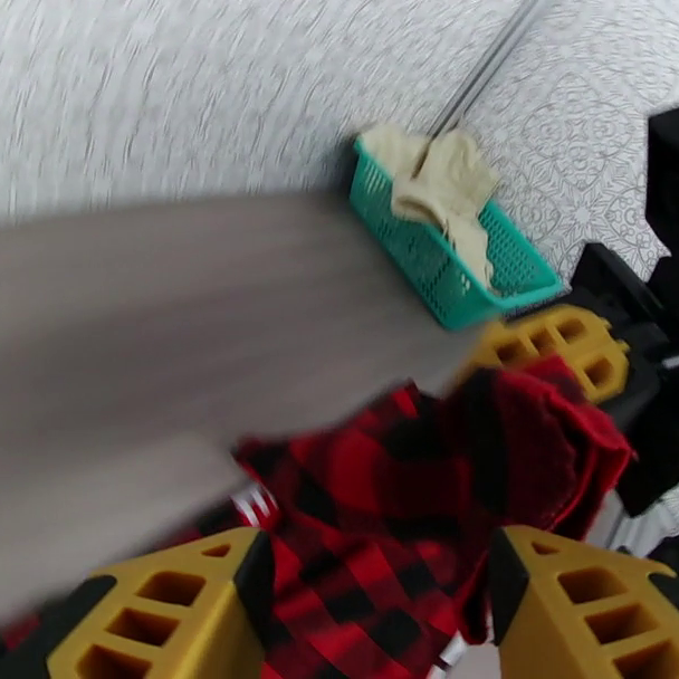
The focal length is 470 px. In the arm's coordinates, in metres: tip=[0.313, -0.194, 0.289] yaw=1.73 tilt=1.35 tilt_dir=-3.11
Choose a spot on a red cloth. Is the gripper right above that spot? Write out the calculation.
Red cloth: pixel (392, 498)
Spot straight below the gripper: (171, 648)
Offset right in the picture ≈ 0.031 m
Offset up in the picture ≈ 0.041 m
Picture right, in the arm's axes = (cos(yaw), sin(yaw)) = (cos(1.73), sin(1.73)) = (-0.159, 0.987)
Picture up, in the arm's axes = (-sin(yaw), cos(yaw)) = (-0.987, -0.159)
Move = offset right × picture right + offset up × picture up = 0.031 × (-0.159, 0.987) + 0.041 × (-0.987, -0.159) = (-0.045, 0.024) m
Target = tip + move = (0.313, -0.194) + (-0.045, 0.024) = (0.268, -0.170) m
Length of the move = √((-0.045)² + 0.024²) = 0.051 m
Lined up (within 0.02 m)? 0.051 ≥ 0.02, so no
